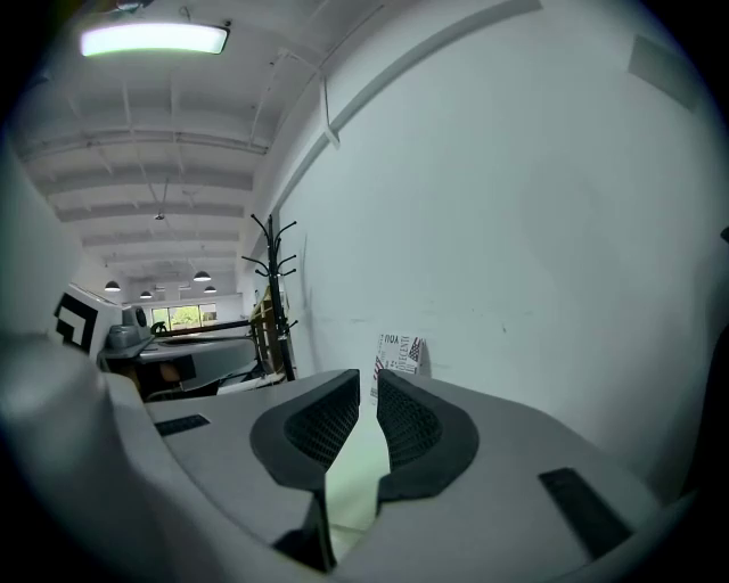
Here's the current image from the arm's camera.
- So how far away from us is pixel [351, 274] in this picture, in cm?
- Pixel [351, 274] sits 79.7 cm from the camera.
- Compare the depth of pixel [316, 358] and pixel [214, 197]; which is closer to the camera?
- Out of pixel [316, 358] and pixel [214, 197], closest to the camera is pixel [316, 358].
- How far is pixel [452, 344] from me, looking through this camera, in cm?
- The distance between the lens and pixel [452, 344] is 47.1 cm.
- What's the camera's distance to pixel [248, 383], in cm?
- Judging by eye, pixel [248, 383] is 199.3 cm from the camera.
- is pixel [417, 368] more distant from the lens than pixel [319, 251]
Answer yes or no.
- no
